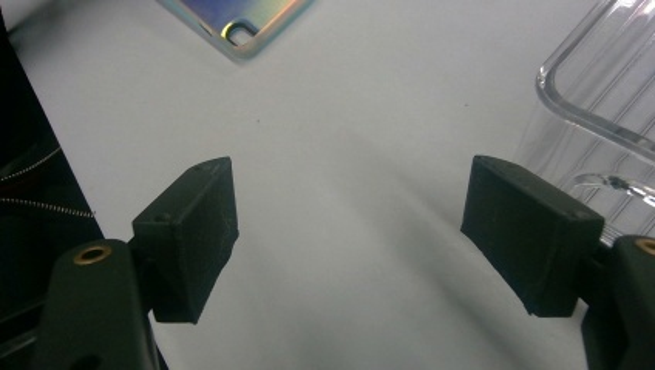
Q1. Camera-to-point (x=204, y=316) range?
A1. 16.0 centimetres.

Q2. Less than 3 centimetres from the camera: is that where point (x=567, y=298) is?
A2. No.

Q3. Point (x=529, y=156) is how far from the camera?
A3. 14.2 centimetres.

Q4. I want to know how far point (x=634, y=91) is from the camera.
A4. 13.9 centimetres.

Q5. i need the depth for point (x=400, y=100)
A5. 17.2 centimetres.

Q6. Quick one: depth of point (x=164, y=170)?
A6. 20.5 centimetres.

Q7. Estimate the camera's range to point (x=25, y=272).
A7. 21.2 centimetres.

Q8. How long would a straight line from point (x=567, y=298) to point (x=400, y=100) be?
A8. 12.1 centimetres.

